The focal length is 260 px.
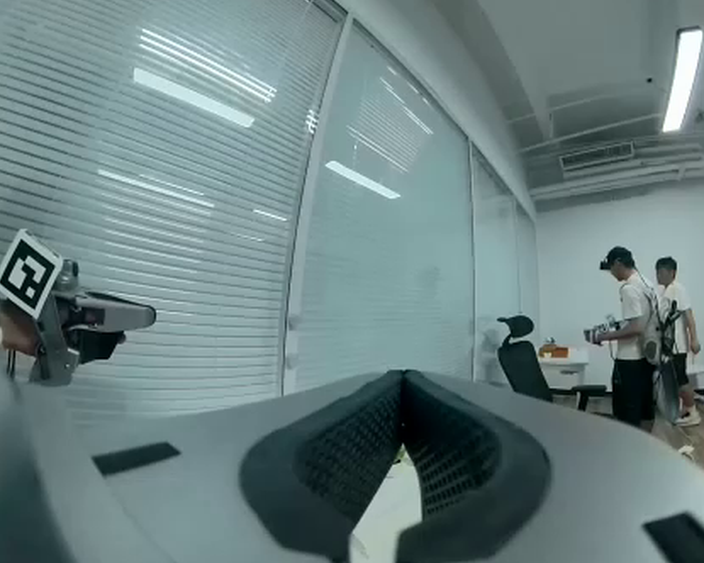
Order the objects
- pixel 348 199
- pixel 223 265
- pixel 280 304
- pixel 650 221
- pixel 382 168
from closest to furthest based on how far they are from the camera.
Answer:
1. pixel 223 265
2. pixel 280 304
3. pixel 348 199
4. pixel 382 168
5. pixel 650 221

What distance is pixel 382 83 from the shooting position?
0.889 meters

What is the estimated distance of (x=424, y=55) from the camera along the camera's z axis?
1.061 metres

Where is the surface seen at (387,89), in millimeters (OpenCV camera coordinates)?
(118, -824, 912)

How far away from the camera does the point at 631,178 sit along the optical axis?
5.310 ft

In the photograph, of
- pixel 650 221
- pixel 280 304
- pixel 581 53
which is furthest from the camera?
pixel 650 221

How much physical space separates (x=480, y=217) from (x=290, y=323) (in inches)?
53.60

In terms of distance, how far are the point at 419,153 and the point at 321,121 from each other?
1.819 ft

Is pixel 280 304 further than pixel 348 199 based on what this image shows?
No

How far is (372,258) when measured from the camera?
853 millimetres

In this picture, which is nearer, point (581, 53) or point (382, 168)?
point (382, 168)

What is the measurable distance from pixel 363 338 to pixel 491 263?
1.178 metres

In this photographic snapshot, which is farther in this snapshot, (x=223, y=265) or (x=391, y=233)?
(x=391, y=233)

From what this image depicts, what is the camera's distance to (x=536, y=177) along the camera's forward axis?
2.583m

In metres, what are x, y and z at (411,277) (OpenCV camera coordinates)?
(0.230, -0.014, 0.987)

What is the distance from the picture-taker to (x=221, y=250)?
1.880ft

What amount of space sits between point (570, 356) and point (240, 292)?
2.464 meters

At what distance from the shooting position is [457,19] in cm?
124.1

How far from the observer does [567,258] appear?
244.8cm

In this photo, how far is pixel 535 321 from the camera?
2451 mm

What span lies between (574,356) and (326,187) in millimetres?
2377

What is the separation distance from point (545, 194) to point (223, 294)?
340.9 centimetres

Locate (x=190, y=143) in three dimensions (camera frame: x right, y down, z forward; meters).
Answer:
(-0.380, -0.293, 0.507)
